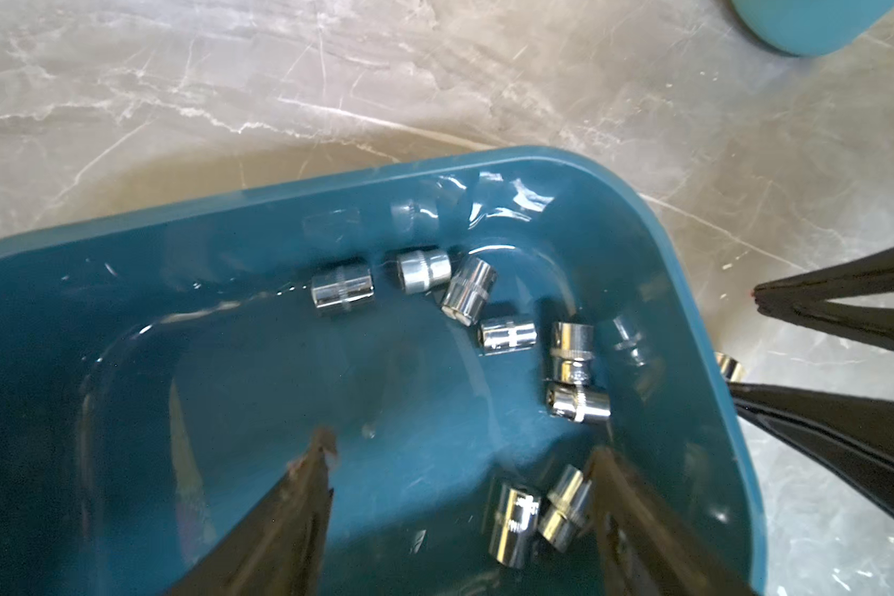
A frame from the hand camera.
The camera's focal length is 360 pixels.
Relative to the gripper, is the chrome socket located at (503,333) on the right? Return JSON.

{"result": true}

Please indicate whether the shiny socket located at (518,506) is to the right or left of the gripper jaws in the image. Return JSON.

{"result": "right"}

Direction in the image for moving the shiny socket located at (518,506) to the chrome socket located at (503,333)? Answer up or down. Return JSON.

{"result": "up"}

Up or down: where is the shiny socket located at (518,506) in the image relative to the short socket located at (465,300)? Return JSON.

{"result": "down"}

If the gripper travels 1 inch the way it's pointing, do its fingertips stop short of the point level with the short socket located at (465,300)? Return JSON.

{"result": true}

